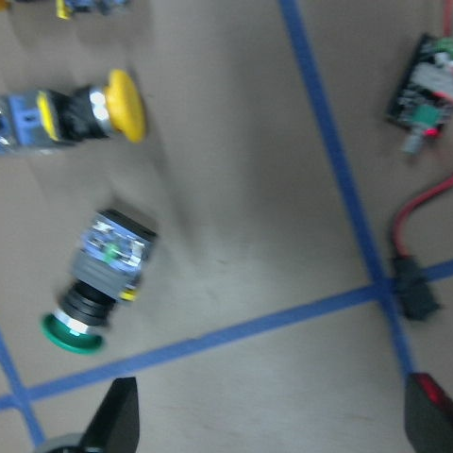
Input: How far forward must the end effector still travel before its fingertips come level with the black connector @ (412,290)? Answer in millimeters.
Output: about 112 mm
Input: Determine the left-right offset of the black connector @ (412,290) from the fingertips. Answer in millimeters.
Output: right 97 mm
